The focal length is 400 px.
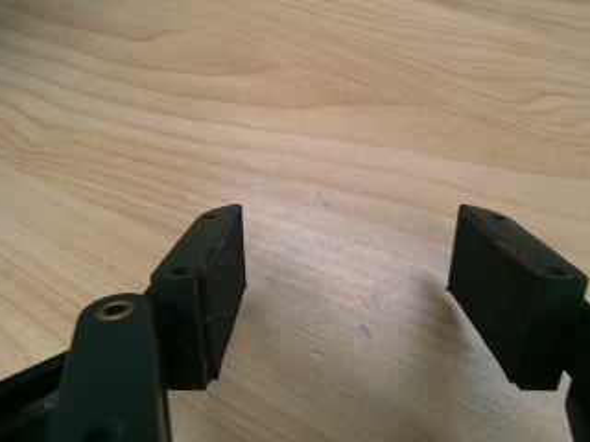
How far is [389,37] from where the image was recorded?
0.163m

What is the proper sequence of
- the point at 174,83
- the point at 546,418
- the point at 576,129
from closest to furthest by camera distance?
the point at 546,418
the point at 576,129
the point at 174,83

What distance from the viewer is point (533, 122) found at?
136 millimetres

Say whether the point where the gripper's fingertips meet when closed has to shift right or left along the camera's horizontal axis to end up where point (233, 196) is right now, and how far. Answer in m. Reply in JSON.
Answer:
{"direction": "left", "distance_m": 0.034}

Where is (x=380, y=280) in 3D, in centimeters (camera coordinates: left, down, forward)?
(-2.4, 1.7, 11.0)

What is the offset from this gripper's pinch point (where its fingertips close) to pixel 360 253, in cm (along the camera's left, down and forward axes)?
(-0.4, 0.3, 0.3)

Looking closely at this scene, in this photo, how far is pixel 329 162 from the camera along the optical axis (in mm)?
132

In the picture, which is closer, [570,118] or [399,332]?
[399,332]

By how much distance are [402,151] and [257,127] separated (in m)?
0.051

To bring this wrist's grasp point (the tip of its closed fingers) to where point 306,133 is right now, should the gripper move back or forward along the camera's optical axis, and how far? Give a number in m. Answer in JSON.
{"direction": "forward", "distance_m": 0.028}

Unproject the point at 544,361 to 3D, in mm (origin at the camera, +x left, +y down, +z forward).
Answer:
(-44, 25, 68)

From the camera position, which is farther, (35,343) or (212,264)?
(35,343)

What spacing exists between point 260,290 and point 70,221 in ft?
0.212

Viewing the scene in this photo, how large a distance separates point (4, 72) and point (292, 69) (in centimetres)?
11.5

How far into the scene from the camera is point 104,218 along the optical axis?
0.127m

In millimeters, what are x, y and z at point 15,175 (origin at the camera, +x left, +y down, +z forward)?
(93, -15, 138)

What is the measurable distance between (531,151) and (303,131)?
0.078 m

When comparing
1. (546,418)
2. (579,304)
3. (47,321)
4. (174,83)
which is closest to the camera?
(579,304)

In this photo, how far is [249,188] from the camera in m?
0.129

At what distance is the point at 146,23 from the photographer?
17.7 cm

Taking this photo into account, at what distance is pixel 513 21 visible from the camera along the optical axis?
0.542 ft

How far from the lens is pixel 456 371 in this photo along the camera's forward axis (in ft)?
0.318

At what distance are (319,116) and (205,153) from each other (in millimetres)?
42

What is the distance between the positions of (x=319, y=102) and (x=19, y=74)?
12.0cm

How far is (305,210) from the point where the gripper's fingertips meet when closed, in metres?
0.019

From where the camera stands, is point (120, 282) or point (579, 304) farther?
point (120, 282)

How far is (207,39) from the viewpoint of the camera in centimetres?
16.8
